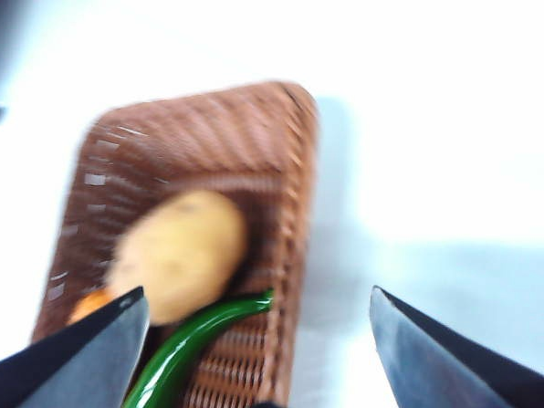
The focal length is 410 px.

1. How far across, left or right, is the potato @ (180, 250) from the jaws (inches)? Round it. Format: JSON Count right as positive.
{"right_in": -2}
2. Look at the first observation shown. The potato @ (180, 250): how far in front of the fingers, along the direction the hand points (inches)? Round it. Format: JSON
{"answer_in": 4}
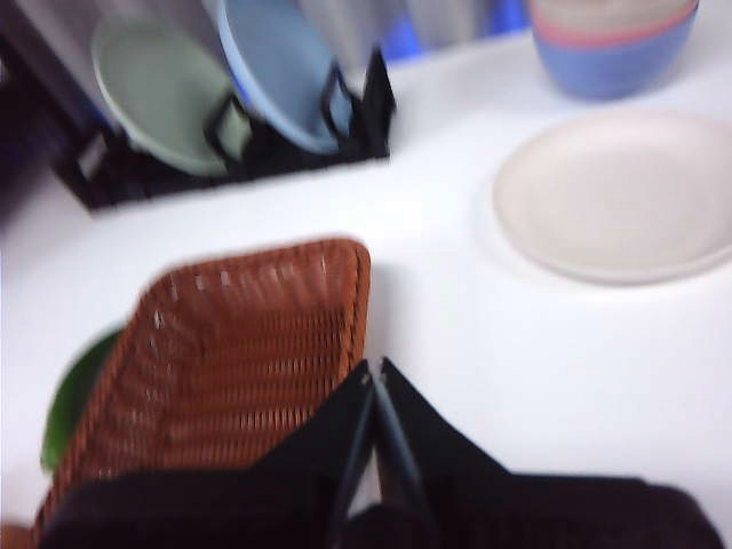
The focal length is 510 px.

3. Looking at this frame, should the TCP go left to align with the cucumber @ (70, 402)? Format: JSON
{"answer": true}
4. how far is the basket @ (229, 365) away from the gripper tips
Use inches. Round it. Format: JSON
{"answer_in": 12}
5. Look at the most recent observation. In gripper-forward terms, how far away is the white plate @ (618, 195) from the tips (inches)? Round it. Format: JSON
{"answer_in": 12}
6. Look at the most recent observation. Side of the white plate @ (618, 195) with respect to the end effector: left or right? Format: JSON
{"answer": "right"}
